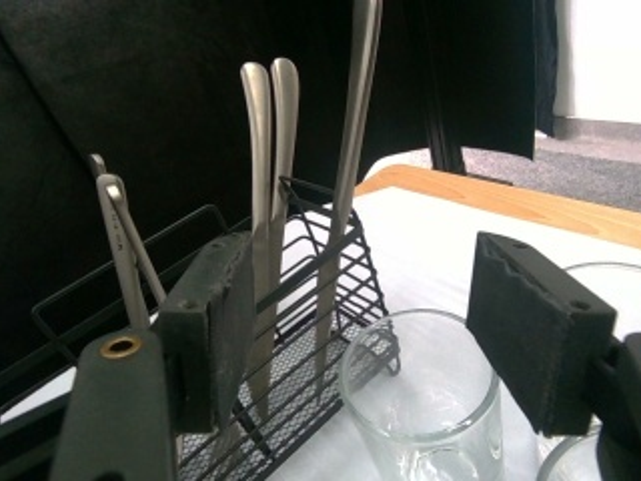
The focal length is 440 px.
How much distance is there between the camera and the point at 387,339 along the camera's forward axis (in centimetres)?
20.2

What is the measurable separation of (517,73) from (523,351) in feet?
4.342

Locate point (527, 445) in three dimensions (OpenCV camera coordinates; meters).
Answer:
(0.113, 0.112, 0.234)

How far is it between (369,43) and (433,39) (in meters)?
1.266

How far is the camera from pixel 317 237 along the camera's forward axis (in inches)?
18.71

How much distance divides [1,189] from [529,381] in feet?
3.602

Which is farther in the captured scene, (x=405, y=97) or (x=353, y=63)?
(x=405, y=97)

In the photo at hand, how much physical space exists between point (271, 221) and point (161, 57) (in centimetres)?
90.5

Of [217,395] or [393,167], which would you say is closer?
[217,395]

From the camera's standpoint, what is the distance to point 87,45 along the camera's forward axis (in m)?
0.935

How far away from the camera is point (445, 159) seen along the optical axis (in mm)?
1495

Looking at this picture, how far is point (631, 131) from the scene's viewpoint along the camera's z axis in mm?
1526

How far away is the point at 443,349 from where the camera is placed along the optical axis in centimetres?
20.1

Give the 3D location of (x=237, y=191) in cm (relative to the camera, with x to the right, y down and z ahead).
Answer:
(-23.4, -13.9, 123.5)

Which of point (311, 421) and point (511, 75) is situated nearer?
point (311, 421)

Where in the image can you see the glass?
(423, 401)

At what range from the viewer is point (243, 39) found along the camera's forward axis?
3.610 feet

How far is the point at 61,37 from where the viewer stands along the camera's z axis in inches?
35.81
